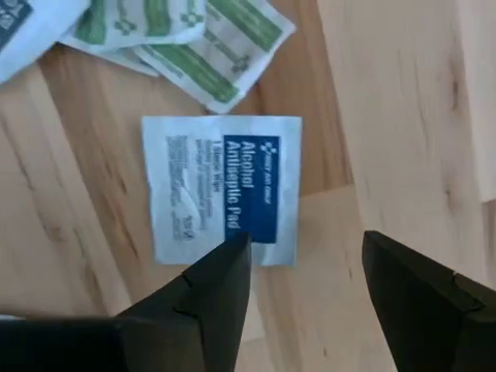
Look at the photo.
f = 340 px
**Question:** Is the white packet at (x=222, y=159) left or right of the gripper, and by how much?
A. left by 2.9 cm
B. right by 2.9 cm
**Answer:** A

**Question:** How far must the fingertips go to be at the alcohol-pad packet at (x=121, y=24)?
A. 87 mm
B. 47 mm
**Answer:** A

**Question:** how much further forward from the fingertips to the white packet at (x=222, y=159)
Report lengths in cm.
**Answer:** 1.0 cm

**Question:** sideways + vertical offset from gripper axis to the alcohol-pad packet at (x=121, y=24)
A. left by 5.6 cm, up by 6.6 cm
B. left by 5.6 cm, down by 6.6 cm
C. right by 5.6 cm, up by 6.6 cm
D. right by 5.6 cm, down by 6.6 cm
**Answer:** A

